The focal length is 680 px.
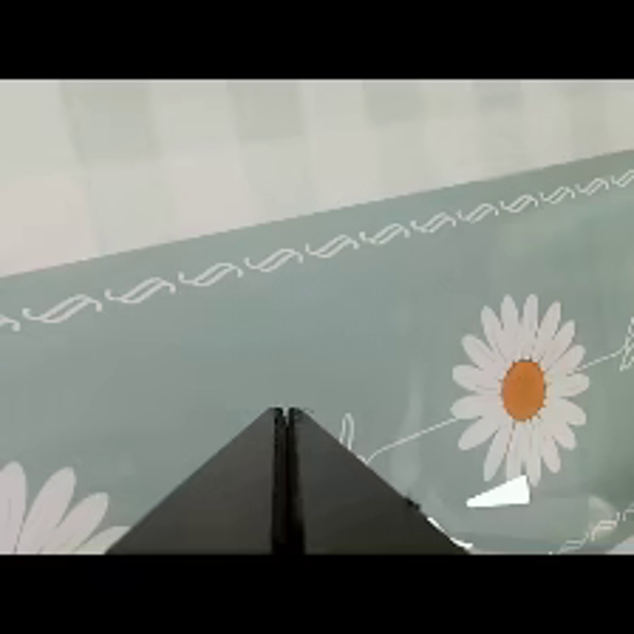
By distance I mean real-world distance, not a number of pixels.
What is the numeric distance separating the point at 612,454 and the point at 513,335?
0.408 feet

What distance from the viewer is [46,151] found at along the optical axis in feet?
0.94

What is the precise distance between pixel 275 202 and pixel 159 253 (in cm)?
6.6

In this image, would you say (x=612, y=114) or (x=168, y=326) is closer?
(x=168, y=326)

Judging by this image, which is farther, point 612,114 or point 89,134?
point 612,114

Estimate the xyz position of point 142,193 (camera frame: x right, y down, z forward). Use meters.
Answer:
(-0.069, -0.061, 0.308)

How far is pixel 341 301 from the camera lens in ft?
1.18

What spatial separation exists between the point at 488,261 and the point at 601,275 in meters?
0.10

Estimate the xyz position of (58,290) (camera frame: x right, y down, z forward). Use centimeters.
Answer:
(-10.1, -1.6, 29.0)

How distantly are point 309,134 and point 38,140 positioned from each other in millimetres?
134

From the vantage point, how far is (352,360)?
363 mm

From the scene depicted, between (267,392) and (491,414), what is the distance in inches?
5.98

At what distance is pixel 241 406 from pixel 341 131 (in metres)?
0.15

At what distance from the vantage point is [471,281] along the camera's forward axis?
404 millimetres

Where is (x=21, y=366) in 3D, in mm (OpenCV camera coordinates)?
(-114, 16, 284)

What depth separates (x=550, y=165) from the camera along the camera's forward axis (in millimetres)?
435

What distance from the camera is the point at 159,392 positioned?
0.31 metres

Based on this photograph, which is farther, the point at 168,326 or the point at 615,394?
the point at 615,394

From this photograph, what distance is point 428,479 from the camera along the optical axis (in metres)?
0.39

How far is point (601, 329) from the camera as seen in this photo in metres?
0.46

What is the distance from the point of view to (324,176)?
0.35m
